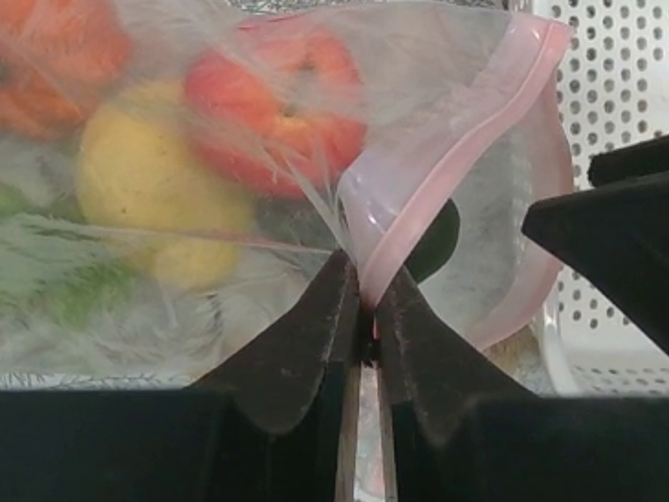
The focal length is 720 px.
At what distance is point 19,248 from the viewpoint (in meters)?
0.315

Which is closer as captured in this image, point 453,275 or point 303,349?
point 303,349

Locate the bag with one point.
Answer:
(405,132)

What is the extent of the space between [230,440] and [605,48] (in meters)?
0.403

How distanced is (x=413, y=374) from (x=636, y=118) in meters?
0.365

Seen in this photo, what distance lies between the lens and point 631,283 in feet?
0.711

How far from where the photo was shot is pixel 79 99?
30.0 cm

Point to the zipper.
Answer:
(547, 59)

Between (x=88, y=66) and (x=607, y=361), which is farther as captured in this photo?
(x=607, y=361)

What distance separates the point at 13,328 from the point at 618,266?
10.43 inches

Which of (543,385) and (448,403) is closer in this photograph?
(448,403)

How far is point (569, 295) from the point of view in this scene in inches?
16.08

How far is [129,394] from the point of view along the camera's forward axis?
0.115 ft

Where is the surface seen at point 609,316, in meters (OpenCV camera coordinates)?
(0.160, 0.038, 0.415)

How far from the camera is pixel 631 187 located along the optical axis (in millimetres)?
208

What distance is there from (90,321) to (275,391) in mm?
283

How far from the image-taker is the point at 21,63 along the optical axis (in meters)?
0.303

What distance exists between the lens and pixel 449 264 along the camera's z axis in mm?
398

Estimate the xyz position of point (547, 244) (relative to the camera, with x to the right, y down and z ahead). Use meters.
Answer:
(0.069, -0.002, 0.229)
